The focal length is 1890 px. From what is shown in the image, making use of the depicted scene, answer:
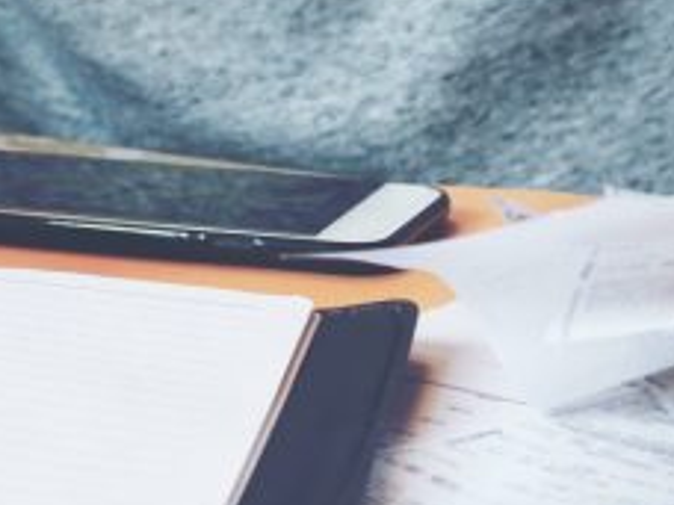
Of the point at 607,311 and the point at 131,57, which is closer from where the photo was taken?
the point at 607,311

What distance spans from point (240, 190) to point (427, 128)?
0.96ft

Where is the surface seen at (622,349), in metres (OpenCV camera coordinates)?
(0.08, 0.03, 0.55)

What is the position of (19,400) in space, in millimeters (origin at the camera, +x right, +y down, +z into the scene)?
(-84, 39, 497)

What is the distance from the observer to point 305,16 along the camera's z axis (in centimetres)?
105

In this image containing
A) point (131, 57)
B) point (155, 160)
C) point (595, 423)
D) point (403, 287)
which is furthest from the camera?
point (131, 57)

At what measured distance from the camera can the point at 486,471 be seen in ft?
1.68

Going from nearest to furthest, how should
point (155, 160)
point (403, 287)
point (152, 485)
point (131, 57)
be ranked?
point (152, 485) < point (403, 287) < point (155, 160) < point (131, 57)

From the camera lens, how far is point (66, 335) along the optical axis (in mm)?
546

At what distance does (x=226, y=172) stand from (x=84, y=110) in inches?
13.2

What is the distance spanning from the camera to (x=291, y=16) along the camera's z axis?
1.05m

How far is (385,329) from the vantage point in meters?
0.58

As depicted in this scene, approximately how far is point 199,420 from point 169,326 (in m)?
0.07

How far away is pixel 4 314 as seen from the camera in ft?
1.82

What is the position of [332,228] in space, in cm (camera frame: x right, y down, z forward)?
(0, -1, 70)

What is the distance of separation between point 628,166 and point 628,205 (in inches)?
21.0

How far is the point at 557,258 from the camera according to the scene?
50cm

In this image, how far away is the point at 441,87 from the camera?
3.39 feet

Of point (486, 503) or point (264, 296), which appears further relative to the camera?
point (264, 296)

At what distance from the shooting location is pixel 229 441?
481 millimetres

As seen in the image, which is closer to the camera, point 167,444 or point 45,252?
point 167,444

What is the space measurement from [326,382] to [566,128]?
1.71 feet

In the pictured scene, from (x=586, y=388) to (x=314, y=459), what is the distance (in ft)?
0.35
